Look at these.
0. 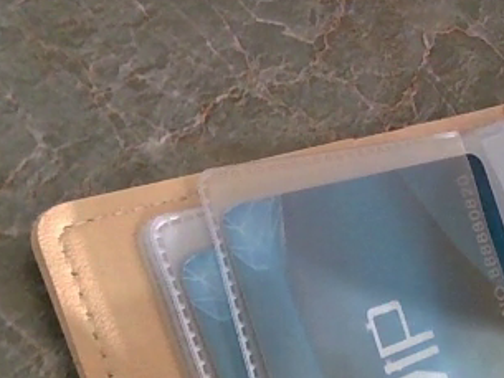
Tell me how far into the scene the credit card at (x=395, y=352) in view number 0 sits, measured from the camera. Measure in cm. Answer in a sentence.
The credit card at (x=395, y=352) in view number 0 sits 10.5 centimeters from the camera.
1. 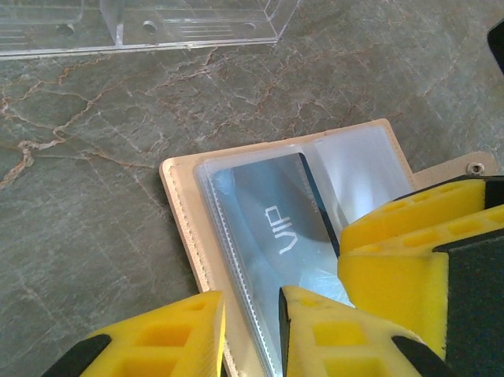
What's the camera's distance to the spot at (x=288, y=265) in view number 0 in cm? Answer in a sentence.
The spot at (x=288, y=265) in view number 0 is at a depth of 10.4 centimeters.
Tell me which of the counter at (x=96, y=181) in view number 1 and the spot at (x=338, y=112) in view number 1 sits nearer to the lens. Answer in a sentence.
Looking at the counter at (x=96, y=181) in view number 1 and the spot at (x=338, y=112) in view number 1, what sits nearer the lens is the counter at (x=96, y=181) in view number 1.
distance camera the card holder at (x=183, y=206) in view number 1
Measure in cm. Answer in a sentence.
From where the picture was taken, the card holder at (x=183, y=206) in view number 1 is about 12.6 centimeters away.
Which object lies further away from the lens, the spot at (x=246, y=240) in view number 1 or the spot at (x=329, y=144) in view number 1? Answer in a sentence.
Of the spot at (x=246, y=240) in view number 1 and the spot at (x=329, y=144) in view number 1, the more distant from the viewpoint is the spot at (x=329, y=144) in view number 1.
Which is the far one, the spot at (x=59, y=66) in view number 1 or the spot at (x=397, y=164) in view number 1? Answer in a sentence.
Out of the spot at (x=59, y=66) in view number 1 and the spot at (x=397, y=164) in view number 1, the one further from the camera is the spot at (x=397, y=164) in view number 1.
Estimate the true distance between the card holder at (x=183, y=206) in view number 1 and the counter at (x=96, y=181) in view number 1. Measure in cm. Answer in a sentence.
The 3D distance between the card holder at (x=183, y=206) in view number 1 and the counter at (x=96, y=181) in view number 1 comes to 3.4 centimeters.
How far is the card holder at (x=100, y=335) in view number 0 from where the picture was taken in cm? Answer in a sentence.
By my estimate, the card holder at (x=100, y=335) in view number 0 is 9.5 centimeters from the camera.
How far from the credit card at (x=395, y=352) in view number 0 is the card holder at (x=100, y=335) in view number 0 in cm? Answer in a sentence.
The distance from the card holder at (x=100, y=335) in view number 0 to the credit card at (x=395, y=352) in view number 0 is 4.7 centimeters.
